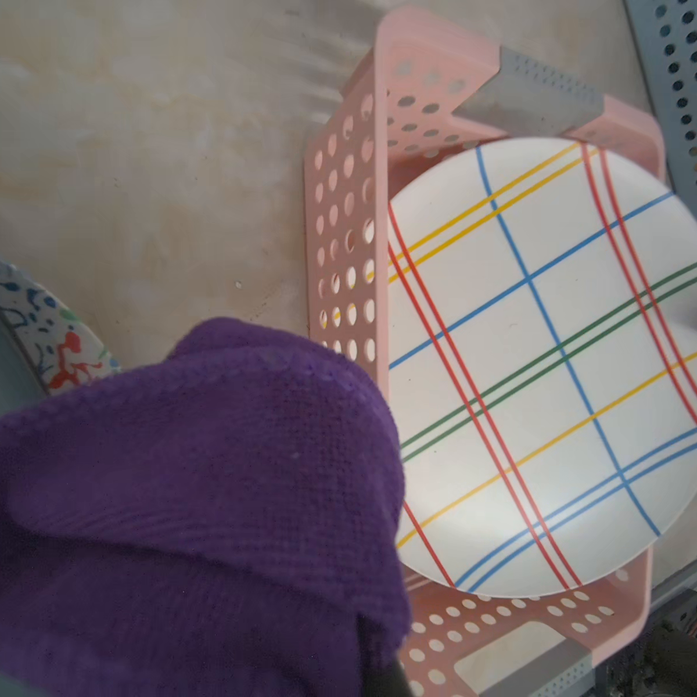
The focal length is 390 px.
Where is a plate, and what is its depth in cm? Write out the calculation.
Position in the image: (560, 395)
Opposite edges: (559, 139), (564, 590)
Size in pixels = √((564 − 559)² + (590 − 139)²) = 451 px
Physical size ≈ 25.1 cm
Distance from the camera = focal length × physical size ÷ size in pixels = 390 × 25.1 ÷ 451 = 21.7 cm
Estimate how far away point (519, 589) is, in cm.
24.1
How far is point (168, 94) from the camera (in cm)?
18.4
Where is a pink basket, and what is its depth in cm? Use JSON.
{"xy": [428, 64], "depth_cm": 15.8}
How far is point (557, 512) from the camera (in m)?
0.241
